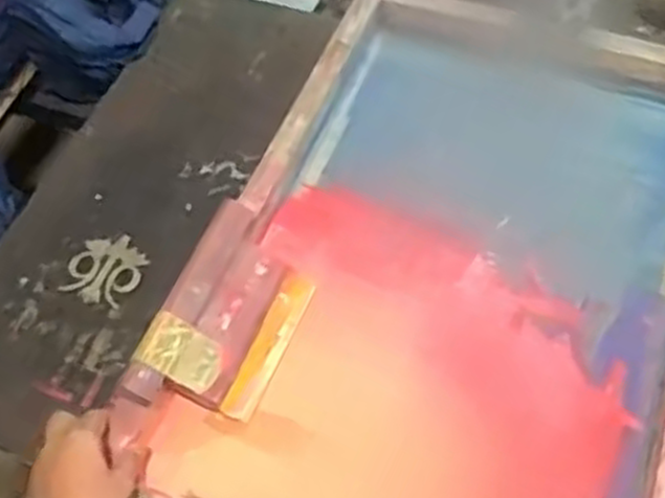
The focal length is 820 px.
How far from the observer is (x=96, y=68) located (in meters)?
0.964

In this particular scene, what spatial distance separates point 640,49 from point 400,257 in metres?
0.359

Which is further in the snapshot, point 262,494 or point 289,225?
point 289,225

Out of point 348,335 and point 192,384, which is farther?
point 348,335

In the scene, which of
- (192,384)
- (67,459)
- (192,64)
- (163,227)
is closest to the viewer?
(67,459)

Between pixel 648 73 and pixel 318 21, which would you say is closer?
pixel 648 73

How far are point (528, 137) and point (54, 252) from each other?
20.14 inches

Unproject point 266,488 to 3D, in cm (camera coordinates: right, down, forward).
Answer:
(-5.6, 20.4, 69.7)

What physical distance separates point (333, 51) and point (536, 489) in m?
0.521

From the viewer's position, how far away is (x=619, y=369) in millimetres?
712

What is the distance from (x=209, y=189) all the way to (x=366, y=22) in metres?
0.281

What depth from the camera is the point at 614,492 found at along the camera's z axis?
2.115ft

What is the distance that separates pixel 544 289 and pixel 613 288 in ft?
0.207

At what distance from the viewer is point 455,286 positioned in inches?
30.88

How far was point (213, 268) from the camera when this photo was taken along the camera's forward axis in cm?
72.7

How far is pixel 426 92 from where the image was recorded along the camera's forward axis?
0.930 meters

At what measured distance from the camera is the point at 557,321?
2.456ft

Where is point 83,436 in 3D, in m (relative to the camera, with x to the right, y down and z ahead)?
(-0.187, 0.141, 0.612)

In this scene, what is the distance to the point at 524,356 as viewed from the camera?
73.6 centimetres

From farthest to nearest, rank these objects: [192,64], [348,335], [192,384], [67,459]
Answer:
[192,64] > [348,335] > [192,384] > [67,459]

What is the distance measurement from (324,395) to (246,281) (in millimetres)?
124

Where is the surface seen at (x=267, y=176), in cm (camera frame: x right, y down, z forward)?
(-6.5, -7.3, 82.1)

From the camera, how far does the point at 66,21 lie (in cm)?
95.7
